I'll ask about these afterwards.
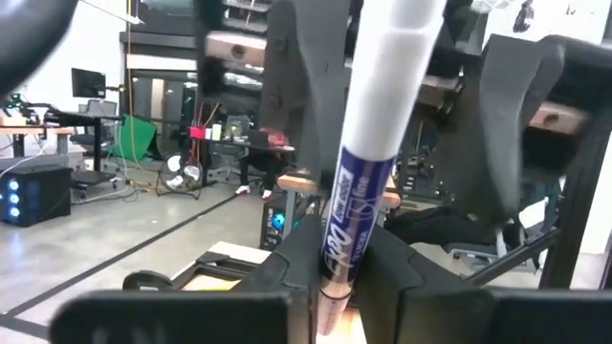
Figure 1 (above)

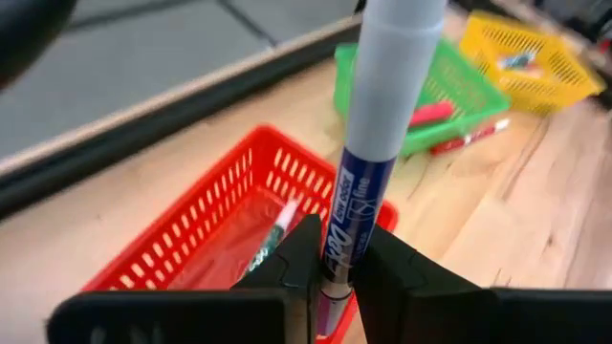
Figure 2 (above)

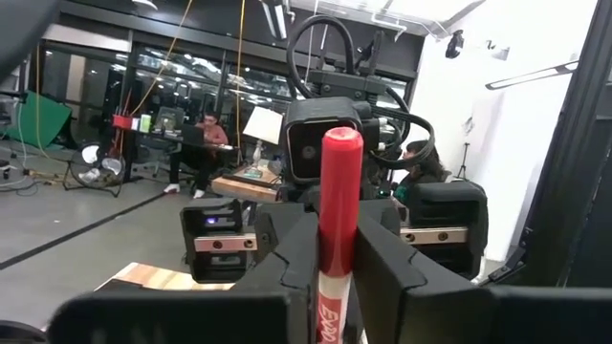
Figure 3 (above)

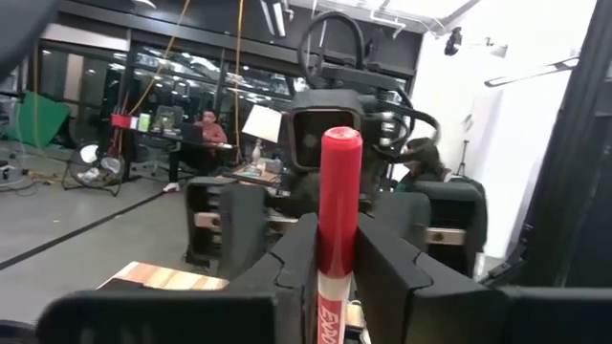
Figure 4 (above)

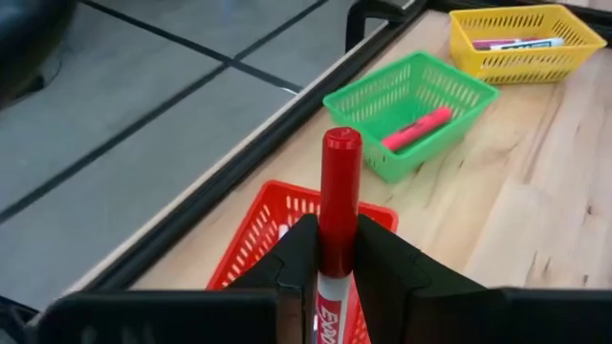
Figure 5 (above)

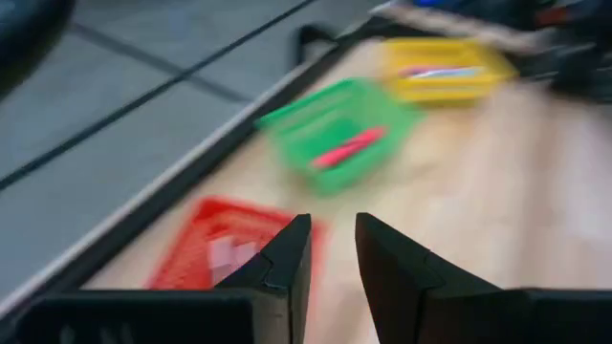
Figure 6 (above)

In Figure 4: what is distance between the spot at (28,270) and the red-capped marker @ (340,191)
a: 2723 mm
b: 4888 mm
a

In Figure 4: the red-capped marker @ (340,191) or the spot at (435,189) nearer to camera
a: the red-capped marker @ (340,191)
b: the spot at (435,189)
a

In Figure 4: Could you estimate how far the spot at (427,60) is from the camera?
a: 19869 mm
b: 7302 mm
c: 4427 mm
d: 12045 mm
c

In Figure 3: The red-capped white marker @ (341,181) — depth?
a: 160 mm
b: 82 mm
b

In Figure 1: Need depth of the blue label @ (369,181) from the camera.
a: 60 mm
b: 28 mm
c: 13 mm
a

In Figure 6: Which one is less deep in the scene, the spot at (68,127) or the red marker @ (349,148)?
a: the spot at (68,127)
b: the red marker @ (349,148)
b

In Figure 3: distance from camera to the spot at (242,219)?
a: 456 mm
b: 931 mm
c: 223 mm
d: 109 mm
c

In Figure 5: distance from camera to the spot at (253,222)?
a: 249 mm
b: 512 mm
a

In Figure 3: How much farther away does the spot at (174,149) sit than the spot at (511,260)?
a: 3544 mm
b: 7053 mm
a

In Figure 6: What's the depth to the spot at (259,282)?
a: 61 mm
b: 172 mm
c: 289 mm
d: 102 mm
a

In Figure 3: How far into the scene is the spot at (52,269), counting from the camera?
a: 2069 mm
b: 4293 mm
a

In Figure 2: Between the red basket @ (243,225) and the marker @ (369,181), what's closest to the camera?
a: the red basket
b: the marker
b

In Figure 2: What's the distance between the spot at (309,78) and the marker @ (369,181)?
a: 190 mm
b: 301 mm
b

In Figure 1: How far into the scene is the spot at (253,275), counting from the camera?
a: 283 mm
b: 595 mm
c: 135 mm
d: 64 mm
d

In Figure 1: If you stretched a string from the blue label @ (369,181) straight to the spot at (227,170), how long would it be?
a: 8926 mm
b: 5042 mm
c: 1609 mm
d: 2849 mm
b

